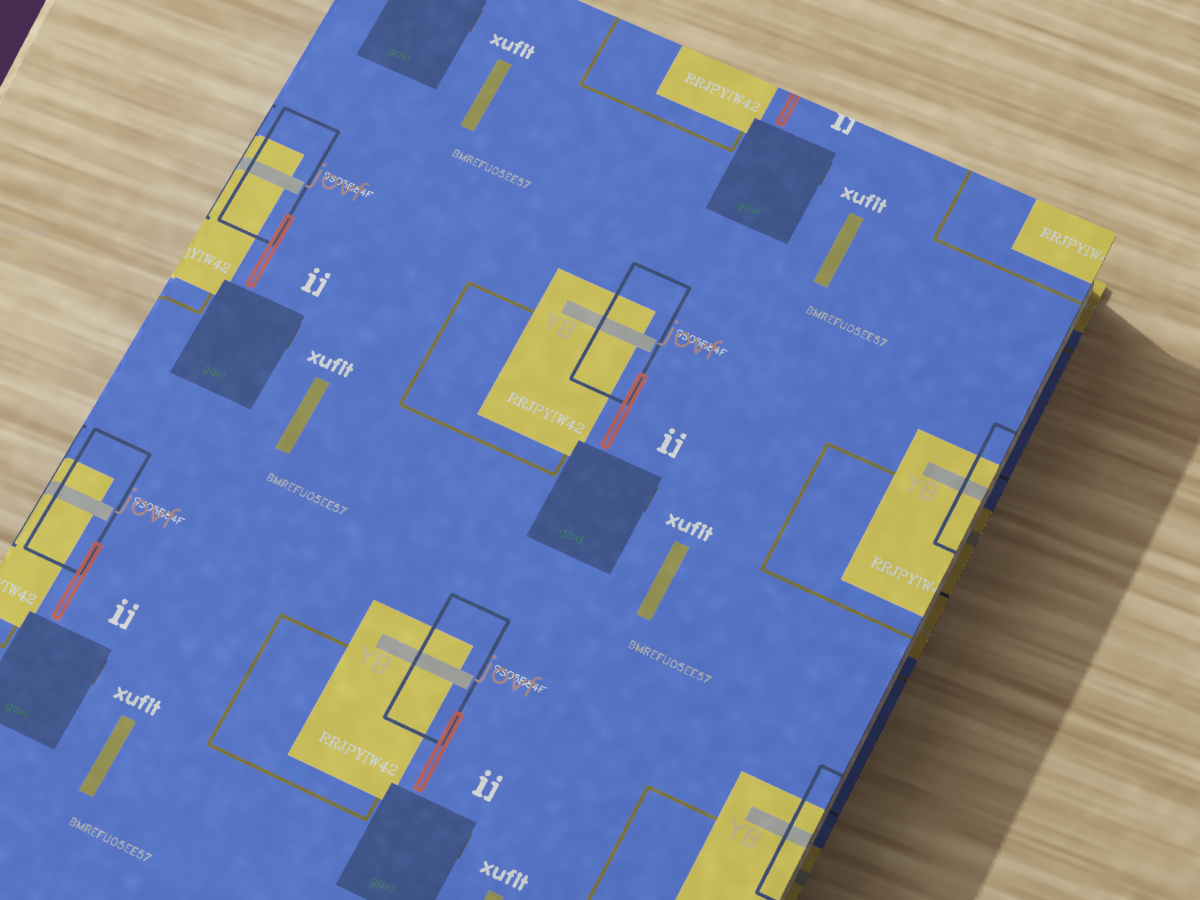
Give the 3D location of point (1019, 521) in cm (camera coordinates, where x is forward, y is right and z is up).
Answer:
(70.5, 6.4, -1.1)

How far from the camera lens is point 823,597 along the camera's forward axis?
0.681 meters

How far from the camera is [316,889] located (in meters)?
0.664

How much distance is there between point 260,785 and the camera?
2.199 feet

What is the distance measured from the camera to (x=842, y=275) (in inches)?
27.61

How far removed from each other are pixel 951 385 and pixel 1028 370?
0.012m

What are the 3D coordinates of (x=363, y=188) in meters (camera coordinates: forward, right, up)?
(0.709, -0.036, 0.040)

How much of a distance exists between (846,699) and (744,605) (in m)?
0.021

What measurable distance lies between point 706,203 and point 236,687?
0.105m

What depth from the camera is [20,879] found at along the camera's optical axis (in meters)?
0.665

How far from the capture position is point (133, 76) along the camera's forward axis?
738 millimetres

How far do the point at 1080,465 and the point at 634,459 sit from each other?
2.81 inches

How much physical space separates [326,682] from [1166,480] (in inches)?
5.28

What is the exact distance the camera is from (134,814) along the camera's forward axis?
66.9 cm

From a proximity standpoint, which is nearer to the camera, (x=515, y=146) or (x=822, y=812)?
(x=822, y=812)

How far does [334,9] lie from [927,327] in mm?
107

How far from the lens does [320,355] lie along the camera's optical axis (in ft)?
2.288

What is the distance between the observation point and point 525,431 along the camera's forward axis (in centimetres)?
69.2

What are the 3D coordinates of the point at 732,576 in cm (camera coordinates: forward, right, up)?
(68.2, 2.0, -1.9)
